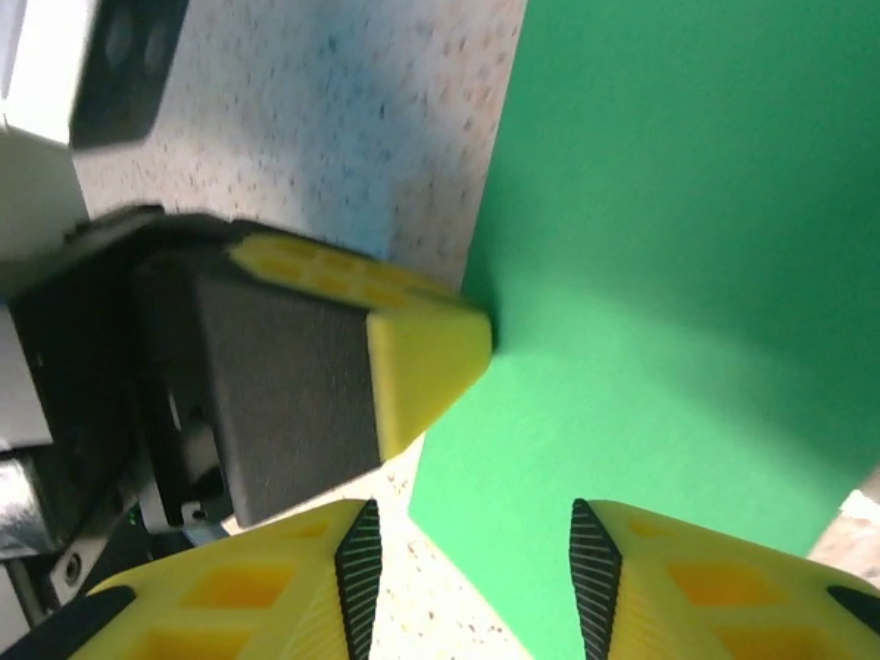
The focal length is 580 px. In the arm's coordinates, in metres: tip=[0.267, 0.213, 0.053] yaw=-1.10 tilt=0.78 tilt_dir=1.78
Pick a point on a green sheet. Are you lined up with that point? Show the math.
Green sheet: pixel (702, 259)
Where the gripper would land, going straight down: (626, 424)
Gap right in the image ≈ 0.013 m
Gap up in the image ≈ 0.038 m
Image right, in the arm's axes = (cos(yaw), sin(yaw)) = (cos(-1.10), sin(-1.10)) = (0.454, -0.891)
Image up, in the arm's axes = (-sin(yaw), cos(yaw)) = (0.891, 0.454)
Move = gap right * image right + gap up * image up = 0.013 * (0.454, -0.891) + 0.038 * (0.891, 0.454) = (0.040, 0.006) m
Goal = tip + move = (0.267, 0.213) + (0.040, 0.006) = (0.307, 0.219) m
Distance to move = sqrt(0.040^2 + 0.006^2) = 0.040 m
Lined up (within 0.02 m)? 0.040 >= 0.02, so no
